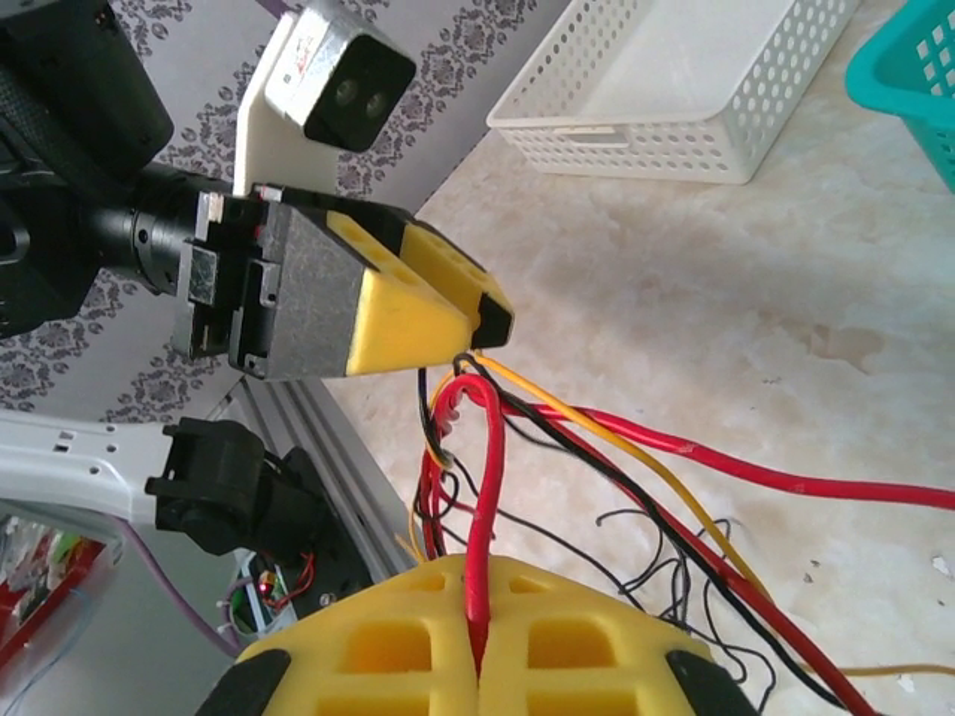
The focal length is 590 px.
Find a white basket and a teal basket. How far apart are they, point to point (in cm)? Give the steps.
White basket: at (637, 88), depth: about 58.8 cm
Teal basket: at (900, 75), depth: about 30.5 cm
Offset in the image plane: about 14.0 cm
Depth offset = 58.8 - 30.5 = 28.3 cm
Straight-line distance = sqrt(offset in the image plane^2 + depth offset^2) = sqrt(14.0^2 + 28.3^2) = 31.6 cm
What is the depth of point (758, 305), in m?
0.388
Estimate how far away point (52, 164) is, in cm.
21.2
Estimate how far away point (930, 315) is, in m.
0.322
